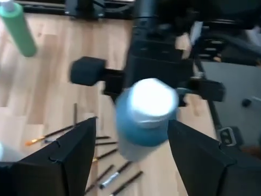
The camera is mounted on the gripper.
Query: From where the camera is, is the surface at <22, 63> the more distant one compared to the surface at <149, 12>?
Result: Yes.
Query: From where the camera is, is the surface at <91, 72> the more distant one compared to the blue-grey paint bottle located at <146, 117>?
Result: Yes.
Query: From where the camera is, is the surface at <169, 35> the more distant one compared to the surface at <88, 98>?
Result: No.
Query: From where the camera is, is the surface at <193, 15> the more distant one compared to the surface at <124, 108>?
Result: Yes.
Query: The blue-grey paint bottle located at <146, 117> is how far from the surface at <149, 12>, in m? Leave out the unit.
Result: 0.134
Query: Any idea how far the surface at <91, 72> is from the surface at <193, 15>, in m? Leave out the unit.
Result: 0.116
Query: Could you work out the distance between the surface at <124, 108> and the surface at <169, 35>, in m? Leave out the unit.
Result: 0.110
